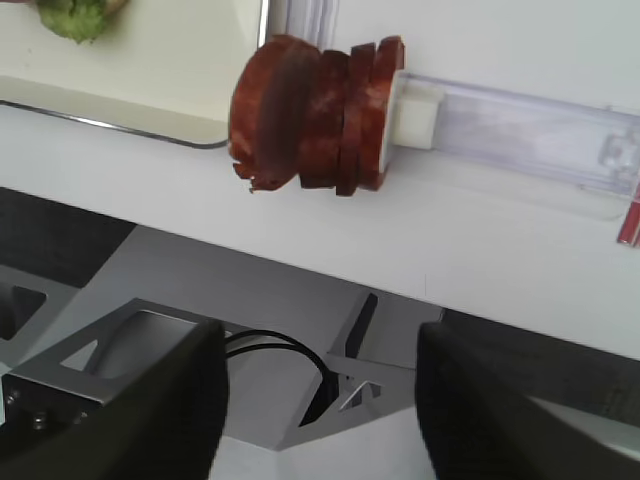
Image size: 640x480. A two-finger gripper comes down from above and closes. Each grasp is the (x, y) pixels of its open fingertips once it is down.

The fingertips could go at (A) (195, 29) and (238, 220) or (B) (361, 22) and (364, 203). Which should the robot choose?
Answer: B

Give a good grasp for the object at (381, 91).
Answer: [[319, 7], [344, 213]]

